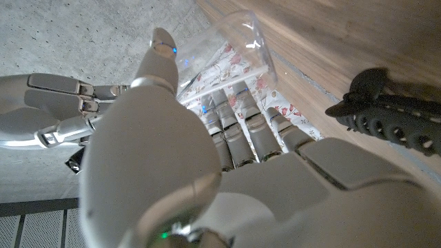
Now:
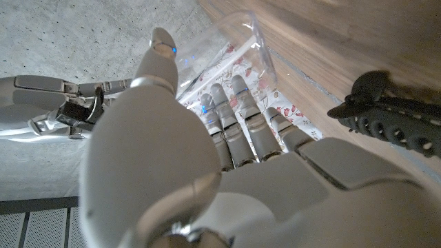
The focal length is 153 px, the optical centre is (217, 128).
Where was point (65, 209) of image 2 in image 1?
[61, 211]
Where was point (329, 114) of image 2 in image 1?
[326, 112]
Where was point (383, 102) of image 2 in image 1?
[382, 100]
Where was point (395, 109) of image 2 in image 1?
[394, 106]
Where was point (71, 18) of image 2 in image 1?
[65, 17]
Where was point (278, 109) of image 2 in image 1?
[276, 108]
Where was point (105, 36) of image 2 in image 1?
[101, 36]
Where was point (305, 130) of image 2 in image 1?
[304, 130]
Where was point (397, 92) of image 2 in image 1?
[396, 90]
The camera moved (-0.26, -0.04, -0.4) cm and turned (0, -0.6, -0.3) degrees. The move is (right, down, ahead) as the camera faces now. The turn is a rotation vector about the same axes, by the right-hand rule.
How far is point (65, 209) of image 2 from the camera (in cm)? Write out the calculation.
In image 1: (61, 211)
Lens distortion: small, but non-square pixels can throw off triangulation
Depth by eye ~ 113.8 cm
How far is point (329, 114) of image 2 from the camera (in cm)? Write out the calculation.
In image 1: (326, 112)
Lens distortion: small
With the camera's turn undone = (326, 112) rotated by (0, 0.6, 0.3) degrees = (329, 112)
Disparity in y = 112 - 114 = -2 px, too small to triangulate
Depth by eye ~ 15.4 cm
